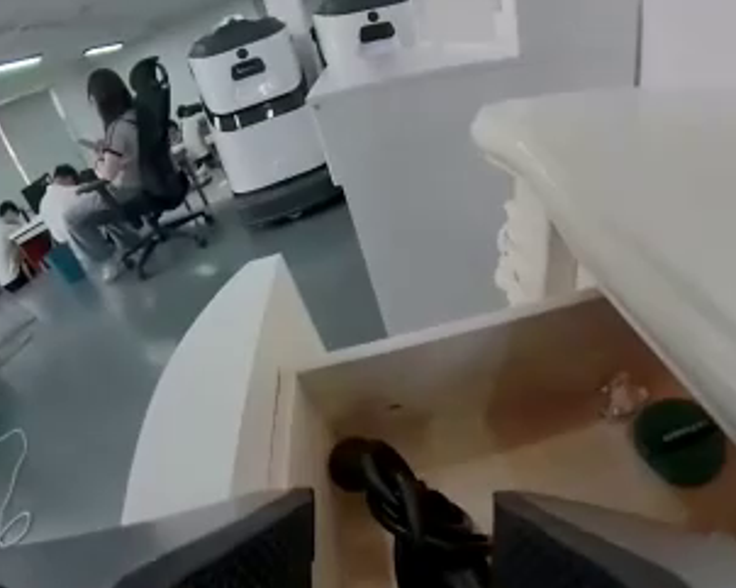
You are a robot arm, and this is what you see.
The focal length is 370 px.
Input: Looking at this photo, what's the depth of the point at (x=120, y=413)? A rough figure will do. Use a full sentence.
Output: The point at (x=120, y=413) sits 131 cm from the camera.
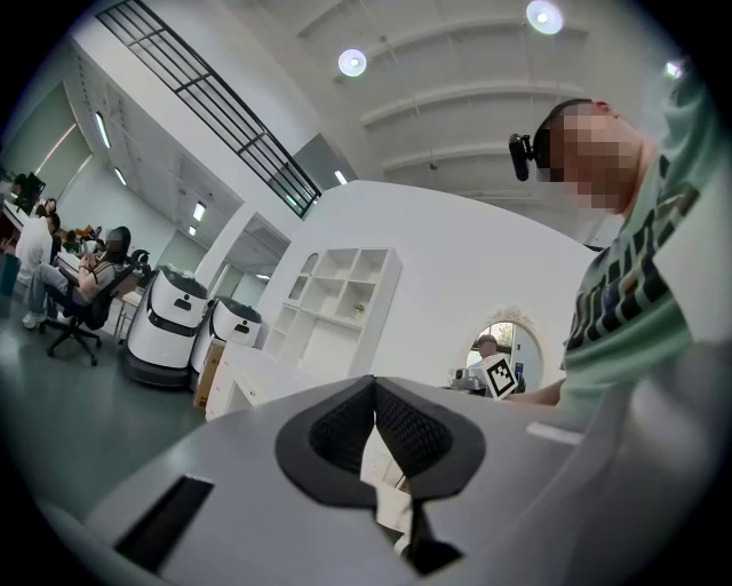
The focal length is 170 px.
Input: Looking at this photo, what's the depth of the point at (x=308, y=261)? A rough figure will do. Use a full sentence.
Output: The point at (x=308, y=261) sits 172 cm from the camera.
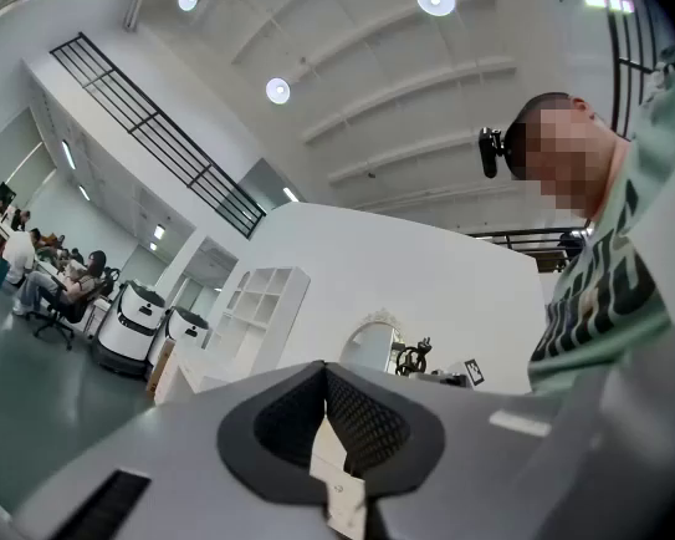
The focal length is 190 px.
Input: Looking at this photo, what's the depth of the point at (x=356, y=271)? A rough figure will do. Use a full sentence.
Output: The point at (x=356, y=271) sits 172 cm from the camera.
